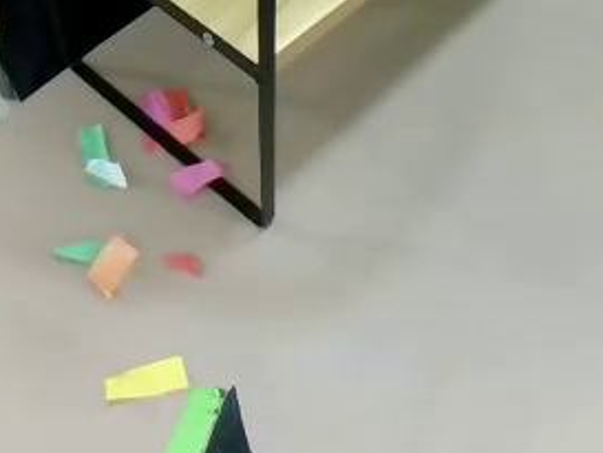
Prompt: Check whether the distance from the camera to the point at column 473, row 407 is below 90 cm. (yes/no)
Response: yes

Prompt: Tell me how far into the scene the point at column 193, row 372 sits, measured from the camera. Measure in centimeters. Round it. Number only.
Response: 48

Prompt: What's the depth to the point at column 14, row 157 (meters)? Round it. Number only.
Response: 0.55

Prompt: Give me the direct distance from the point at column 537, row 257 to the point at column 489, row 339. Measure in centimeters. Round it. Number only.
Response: 7

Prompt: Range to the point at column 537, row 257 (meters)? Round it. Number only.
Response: 0.52

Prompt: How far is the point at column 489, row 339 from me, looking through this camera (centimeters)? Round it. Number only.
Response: 49

